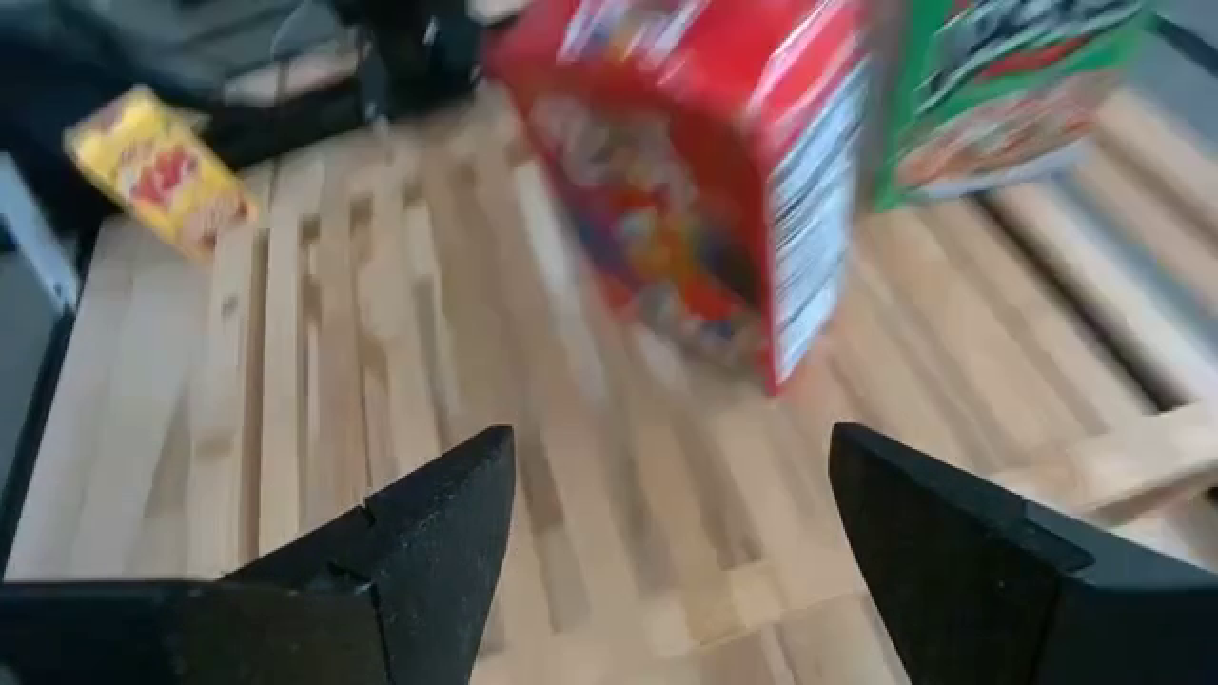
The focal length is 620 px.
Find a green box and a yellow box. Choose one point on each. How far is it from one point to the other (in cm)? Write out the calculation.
Green box: pixel (1000, 75), depth ~ 18.7 cm
Yellow box: pixel (141, 155), depth ~ 48.9 cm
Difference across the image ~ 50.6 cm
Depth difference = 48.9 - 18.7 = 30.2 cm
Total distance = sqrt(difference across the image**2 + depth difference**2) = sqrt(50.6**2 + 30.2**2) = 58.9 cm
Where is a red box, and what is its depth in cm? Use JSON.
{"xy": [687, 101], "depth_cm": 11.7}
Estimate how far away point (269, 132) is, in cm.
60.3
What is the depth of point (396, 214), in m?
0.293
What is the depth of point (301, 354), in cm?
25.9
